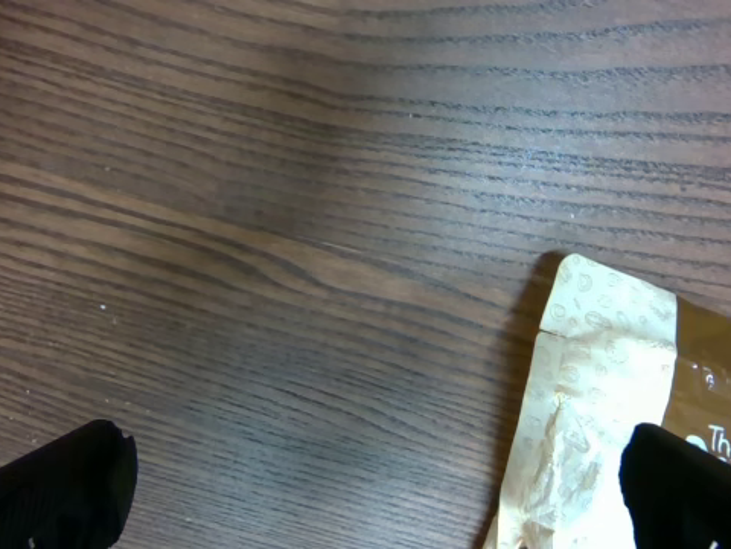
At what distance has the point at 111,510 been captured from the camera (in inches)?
3.47

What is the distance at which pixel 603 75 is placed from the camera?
0.160 m

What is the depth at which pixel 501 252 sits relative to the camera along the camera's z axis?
17.2cm

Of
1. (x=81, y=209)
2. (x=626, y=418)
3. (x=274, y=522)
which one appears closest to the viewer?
(x=626, y=418)

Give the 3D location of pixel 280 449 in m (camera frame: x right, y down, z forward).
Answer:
(-0.032, 0.067, 0.189)

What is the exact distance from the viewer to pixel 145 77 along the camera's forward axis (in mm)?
166

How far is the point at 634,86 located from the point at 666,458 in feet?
0.417

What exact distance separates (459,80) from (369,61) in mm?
30

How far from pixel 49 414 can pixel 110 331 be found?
0.044m

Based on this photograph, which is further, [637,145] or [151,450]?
[151,450]

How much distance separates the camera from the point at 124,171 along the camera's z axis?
0.564ft

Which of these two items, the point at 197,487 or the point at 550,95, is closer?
the point at 550,95

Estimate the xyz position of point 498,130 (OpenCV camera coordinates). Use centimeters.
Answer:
(4.4, -4.8, 16.5)

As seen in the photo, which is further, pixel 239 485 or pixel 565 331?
pixel 239 485

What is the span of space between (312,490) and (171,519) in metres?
0.060

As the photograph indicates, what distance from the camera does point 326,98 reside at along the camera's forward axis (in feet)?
0.541

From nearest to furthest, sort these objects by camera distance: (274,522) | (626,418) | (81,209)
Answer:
(626,418) < (81,209) < (274,522)

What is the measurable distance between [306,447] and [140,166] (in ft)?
0.390

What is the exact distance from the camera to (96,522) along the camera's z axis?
8.5 centimetres

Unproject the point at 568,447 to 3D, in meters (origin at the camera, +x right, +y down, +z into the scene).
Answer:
(0.062, 0.053, 0.150)

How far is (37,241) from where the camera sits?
0.178 m

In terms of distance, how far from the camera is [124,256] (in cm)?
17.8

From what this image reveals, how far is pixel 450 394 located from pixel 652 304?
0.075 metres
